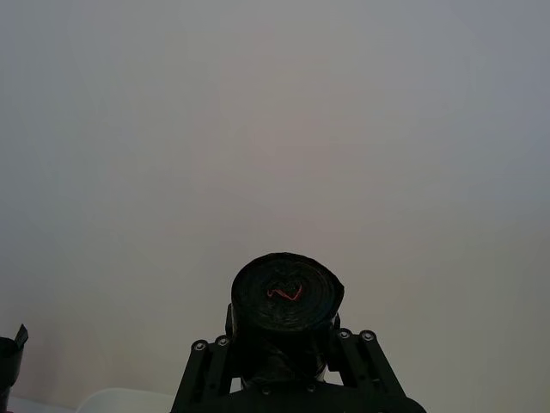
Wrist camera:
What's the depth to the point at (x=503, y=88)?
343 mm
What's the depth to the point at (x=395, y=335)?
415 mm
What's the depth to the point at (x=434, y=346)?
420 mm
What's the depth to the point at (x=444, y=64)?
338 mm
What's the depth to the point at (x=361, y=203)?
375 mm
